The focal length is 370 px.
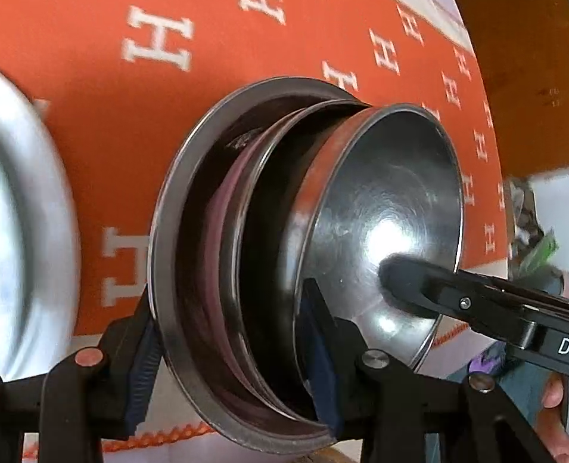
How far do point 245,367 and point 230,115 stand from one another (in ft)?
0.26

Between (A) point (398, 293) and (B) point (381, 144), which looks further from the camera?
(A) point (398, 293)

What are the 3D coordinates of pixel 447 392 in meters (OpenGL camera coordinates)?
(0.041, -0.039, -0.077)

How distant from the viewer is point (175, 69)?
21.8 cm

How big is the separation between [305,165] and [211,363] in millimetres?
65

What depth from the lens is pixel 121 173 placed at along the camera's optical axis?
0.19 meters

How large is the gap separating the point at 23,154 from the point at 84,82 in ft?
0.21

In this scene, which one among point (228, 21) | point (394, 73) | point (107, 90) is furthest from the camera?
point (394, 73)

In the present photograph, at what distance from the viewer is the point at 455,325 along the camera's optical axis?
430 mm

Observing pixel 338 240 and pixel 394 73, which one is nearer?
pixel 338 240

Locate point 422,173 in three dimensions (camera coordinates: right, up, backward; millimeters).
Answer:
(62, 24, -154)

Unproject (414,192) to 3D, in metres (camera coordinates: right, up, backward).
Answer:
(0.060, 0.016, -0.159)

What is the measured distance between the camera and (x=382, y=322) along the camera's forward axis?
0.550 ft

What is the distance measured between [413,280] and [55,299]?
169 millimetres

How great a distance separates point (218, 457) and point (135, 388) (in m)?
0.19

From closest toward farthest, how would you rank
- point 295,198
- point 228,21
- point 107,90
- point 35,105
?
point 295,198 → point 35,105 → point 107,90 → point 228,21

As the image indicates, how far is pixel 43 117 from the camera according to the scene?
16.4 centimetres

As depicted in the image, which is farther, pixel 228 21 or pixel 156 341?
pixel 228 21

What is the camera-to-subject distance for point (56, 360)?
14.7cm

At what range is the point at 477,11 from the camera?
160.9 cm

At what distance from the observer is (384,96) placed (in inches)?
14.38

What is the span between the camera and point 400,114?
0.432ft

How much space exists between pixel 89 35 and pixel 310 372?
22.1 cm
